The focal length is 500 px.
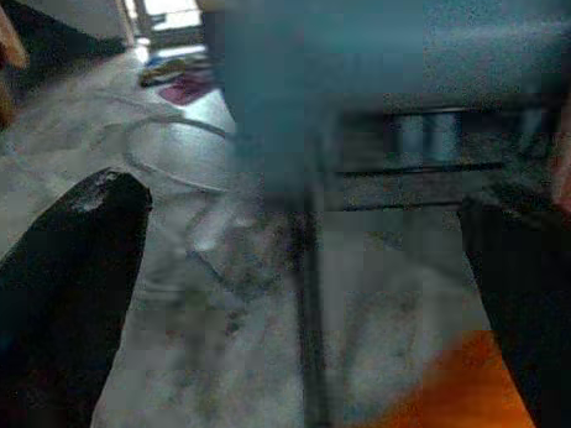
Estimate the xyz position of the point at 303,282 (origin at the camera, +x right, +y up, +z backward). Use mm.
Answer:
(24, -96, -711)

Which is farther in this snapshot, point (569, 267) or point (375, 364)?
point (375, 364)

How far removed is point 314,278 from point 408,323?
0.993ft

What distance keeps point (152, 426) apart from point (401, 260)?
564 millimetres

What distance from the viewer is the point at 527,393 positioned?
0.080m

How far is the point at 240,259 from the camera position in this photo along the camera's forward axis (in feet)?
3.680

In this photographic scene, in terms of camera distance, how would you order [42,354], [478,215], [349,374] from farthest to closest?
[349,374], [478,215], [42,354]

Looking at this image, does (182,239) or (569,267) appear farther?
(182,239)

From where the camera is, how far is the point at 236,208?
98.2 cm

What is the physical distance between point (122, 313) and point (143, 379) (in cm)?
92.6

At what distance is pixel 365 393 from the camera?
850 mm

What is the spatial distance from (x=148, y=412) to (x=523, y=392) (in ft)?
2.982

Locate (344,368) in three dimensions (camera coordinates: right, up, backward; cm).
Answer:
(10.1, -26.6, -88.6)

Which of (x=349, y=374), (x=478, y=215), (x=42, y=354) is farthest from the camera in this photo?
(x=349, y=374)

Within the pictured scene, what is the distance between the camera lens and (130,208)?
87 mm

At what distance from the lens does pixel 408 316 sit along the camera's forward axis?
0.939m

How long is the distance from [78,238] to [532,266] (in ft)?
0.227

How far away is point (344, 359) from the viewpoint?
2.940 feet

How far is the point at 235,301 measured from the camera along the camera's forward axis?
0.966m

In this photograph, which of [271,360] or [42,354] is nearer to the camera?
[42,354]

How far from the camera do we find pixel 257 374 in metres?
0.913

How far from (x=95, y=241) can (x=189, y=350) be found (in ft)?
3.083

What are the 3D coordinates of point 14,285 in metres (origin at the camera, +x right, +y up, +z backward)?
(-0.034, -0.009, -0.062)
